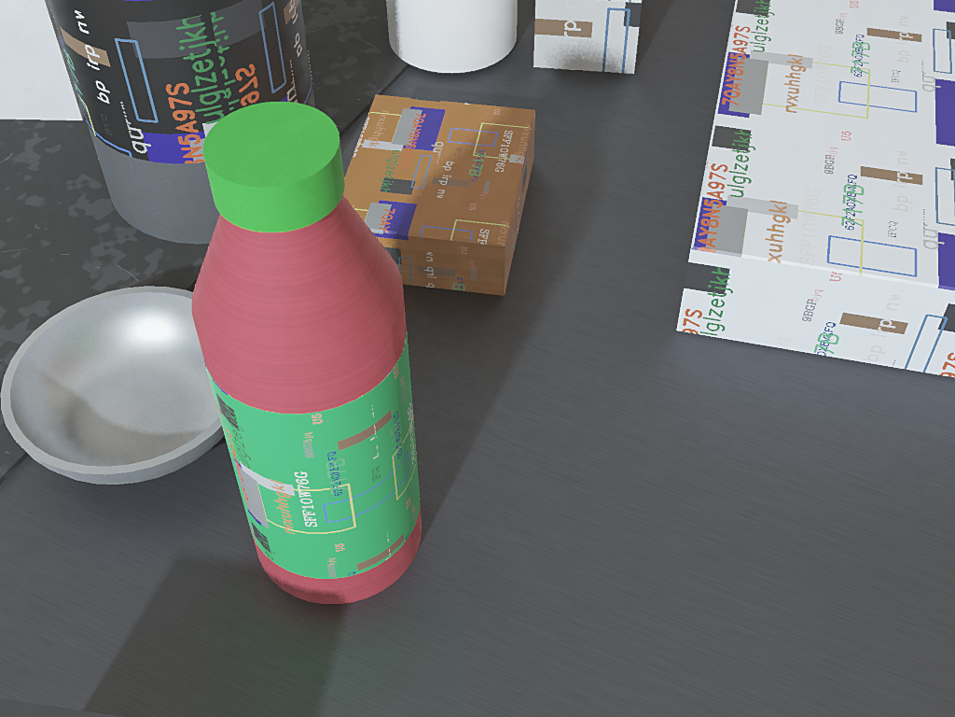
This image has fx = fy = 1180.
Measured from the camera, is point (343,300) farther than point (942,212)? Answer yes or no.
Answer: no
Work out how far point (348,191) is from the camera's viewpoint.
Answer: 44.5 cm
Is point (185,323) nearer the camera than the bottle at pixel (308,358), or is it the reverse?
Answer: the bottle at pixel (308,358)
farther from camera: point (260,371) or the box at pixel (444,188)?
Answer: the box at pixel (444,188)
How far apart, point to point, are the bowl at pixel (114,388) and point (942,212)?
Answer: 29.4 cm
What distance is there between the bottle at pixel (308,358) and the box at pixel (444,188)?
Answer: 18.2 cm
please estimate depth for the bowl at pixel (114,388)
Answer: 40.9 cm
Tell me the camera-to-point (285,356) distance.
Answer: 27.7 cm
